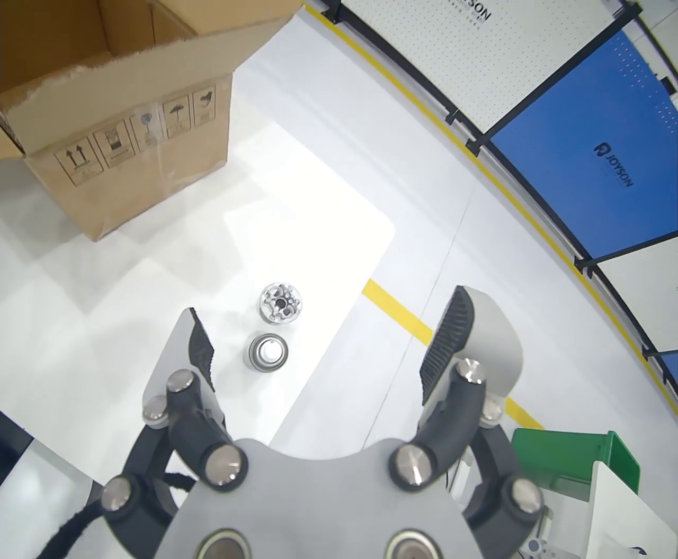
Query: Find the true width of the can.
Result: 4.5 cm
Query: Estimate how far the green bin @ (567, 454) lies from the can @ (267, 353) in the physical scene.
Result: 158.1 cm
